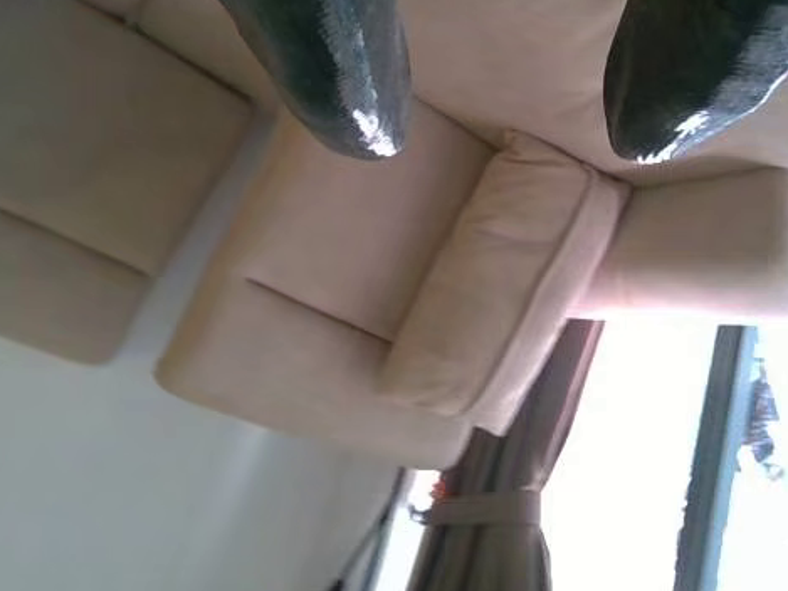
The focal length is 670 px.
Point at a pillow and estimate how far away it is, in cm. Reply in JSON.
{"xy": [462, 365], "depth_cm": 110.6}
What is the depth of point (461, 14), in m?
0.88
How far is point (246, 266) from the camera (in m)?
1.04
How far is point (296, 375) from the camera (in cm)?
108.0
